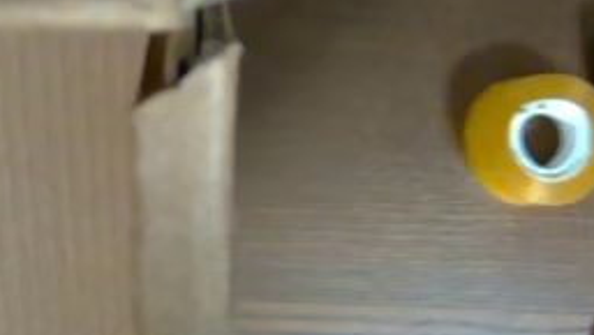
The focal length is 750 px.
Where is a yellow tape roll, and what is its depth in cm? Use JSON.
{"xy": [525, 179], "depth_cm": 29.7}
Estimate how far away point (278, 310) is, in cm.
29.7
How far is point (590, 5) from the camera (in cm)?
32.0
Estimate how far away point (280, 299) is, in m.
0.298
